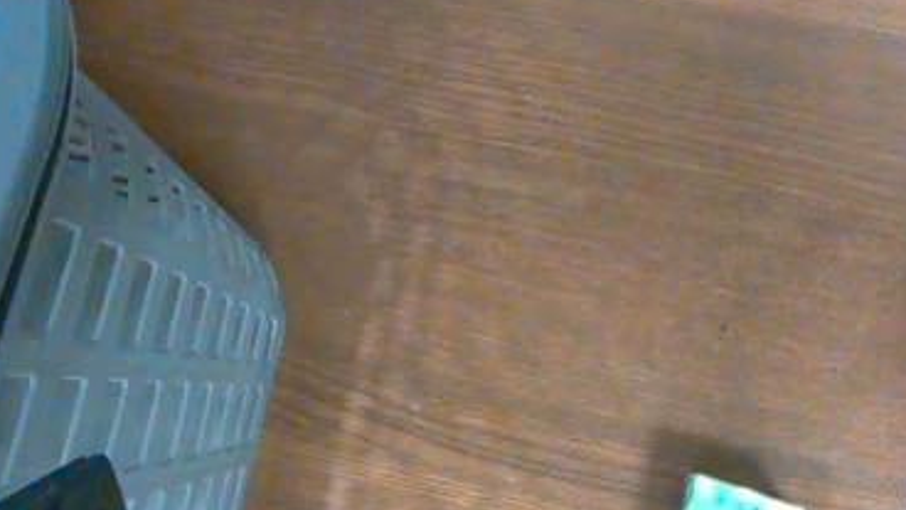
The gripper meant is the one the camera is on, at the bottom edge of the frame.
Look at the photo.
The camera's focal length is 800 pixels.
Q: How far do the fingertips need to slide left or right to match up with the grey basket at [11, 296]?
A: Left 99 millimeters.
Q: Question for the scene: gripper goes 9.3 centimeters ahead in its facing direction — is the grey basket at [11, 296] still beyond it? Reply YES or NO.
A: NO.
